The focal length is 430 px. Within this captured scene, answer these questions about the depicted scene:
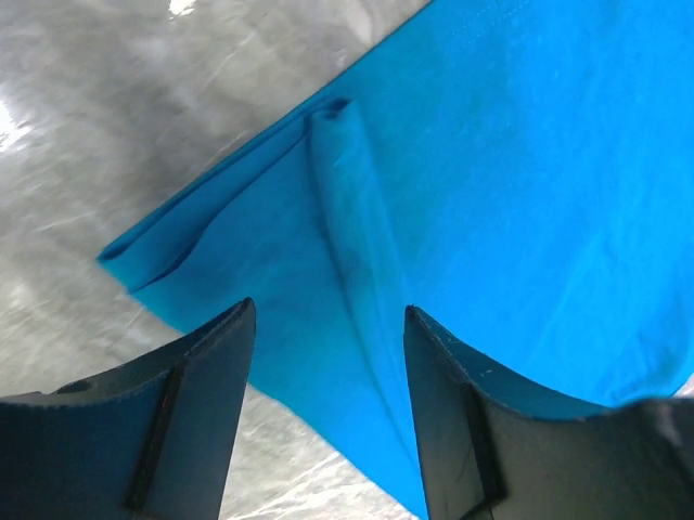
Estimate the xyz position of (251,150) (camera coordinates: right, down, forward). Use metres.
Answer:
(-0.032, -0.038, 0.143)

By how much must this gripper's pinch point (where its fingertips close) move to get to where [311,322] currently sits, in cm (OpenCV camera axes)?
(-0.9, 1.0, 4.5)

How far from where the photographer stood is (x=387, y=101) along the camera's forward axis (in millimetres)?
153

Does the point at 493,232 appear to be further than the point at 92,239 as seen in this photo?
Yes

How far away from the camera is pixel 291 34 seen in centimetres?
13.0

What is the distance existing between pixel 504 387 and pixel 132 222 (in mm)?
122

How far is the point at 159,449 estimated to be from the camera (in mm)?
76

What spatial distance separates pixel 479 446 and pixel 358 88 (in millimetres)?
121

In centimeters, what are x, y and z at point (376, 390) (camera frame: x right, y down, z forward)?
(1.8, 7.3, 24.1)

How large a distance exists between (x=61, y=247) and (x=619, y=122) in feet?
0.820

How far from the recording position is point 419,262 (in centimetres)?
20.3

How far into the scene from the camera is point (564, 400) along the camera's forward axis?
2.79 inches

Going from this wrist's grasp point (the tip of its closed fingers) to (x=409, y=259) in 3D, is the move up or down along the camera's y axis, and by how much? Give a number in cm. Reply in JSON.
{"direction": "up", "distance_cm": 1.9}

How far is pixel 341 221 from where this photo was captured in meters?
0.172

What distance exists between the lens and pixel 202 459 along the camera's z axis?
0.323 ft

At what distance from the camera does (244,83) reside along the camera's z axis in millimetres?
131

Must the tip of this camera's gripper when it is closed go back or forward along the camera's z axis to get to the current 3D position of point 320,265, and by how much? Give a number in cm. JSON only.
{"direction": "forward", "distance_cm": 3.0}

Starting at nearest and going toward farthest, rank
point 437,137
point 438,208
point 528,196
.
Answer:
point 437,137 < point 438,208 < point 528,196

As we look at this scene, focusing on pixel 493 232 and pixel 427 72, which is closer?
pixel 427 72

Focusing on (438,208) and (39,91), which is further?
(438,208)

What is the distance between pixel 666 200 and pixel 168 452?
31.2 cm

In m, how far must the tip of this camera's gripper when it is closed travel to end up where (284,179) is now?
0.050

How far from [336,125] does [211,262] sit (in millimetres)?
67

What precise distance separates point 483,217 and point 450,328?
0.229ft

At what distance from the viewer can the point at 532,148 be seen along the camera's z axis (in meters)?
0.196

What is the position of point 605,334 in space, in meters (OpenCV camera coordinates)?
(0.205, 0.056, 0.331)

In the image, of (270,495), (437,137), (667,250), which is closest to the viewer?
(437,137)
